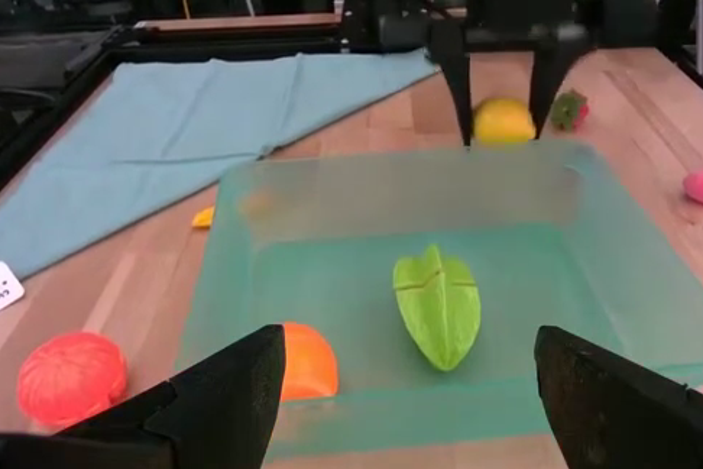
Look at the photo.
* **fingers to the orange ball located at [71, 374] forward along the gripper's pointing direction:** 111 mm
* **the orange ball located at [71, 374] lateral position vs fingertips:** left: 166 mm
